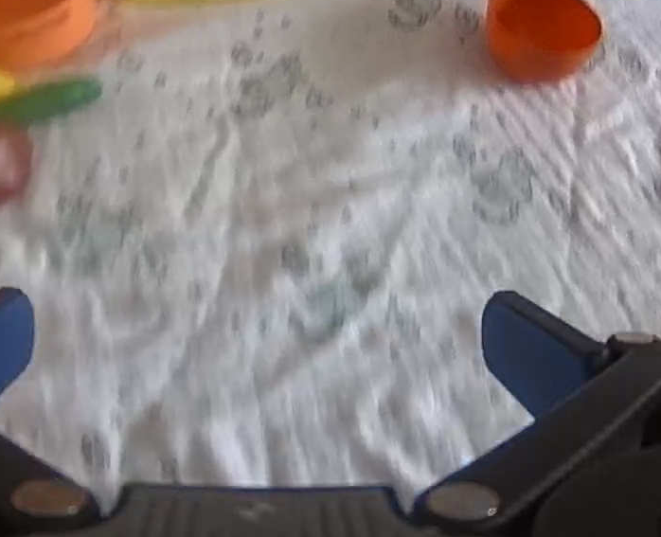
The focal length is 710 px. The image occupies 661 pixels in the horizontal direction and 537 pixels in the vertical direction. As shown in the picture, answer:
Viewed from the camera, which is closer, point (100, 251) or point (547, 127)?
point (100, 251)

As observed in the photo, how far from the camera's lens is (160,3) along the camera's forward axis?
0.389 m

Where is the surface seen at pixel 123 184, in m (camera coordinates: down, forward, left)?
(-0.038, 0.320, 0.097)

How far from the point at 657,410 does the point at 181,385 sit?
0.211 metres

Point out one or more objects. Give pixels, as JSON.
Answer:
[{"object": "bigger orange bowl", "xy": [21, 0]}, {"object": "small orange bowl", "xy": [542, 28]}]

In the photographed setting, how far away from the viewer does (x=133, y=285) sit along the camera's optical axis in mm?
292

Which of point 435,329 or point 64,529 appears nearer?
point 64,529

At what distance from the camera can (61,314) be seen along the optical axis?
11.11 inches

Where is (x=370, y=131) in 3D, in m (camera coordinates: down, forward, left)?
(-0.067, 0.342, -0.020)

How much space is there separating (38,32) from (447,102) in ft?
0.721

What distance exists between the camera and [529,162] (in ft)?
1.108

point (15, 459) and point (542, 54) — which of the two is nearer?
point (15, 459)

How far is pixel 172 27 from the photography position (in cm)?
37.0

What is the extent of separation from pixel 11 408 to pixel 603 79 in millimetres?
345

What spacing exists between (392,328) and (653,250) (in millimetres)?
134

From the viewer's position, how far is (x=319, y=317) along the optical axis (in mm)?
288

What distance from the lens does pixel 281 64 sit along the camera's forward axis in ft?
1.200

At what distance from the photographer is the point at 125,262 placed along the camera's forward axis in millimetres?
298
